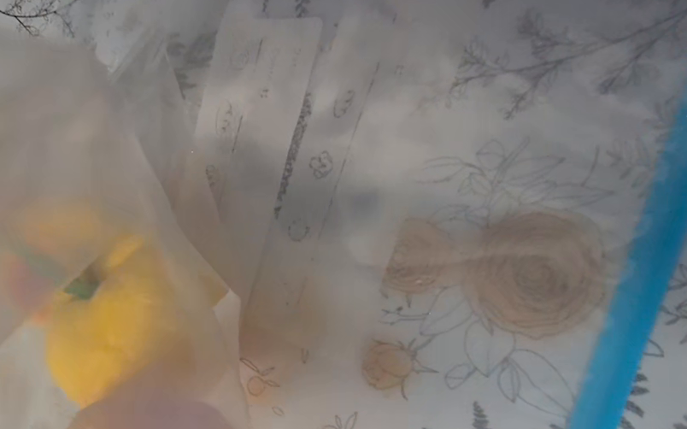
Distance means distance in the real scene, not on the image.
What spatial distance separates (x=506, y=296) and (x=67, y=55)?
273mm

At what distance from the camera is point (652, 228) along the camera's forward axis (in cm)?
21.2

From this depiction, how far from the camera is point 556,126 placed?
0.748 ft

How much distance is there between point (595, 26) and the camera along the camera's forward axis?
23.1 cm

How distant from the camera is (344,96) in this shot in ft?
0.849

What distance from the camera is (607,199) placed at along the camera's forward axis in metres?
0.218

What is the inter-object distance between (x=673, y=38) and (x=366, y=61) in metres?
0.096

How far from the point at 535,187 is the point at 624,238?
3.0cm

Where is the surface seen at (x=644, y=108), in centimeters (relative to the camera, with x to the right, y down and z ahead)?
(8.7, -2.8, 22.0)

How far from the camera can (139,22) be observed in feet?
1.028

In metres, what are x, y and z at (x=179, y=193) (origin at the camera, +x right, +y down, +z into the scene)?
(-0.082, -0.010, 0.282)

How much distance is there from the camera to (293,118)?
26.6cm

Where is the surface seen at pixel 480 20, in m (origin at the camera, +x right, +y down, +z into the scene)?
(0.044, -0.064, 0.245)

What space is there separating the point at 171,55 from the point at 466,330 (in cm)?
19.2

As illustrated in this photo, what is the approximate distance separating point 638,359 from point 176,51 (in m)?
0.231

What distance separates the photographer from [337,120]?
25.8 cm

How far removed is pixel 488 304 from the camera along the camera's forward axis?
0.731 ft
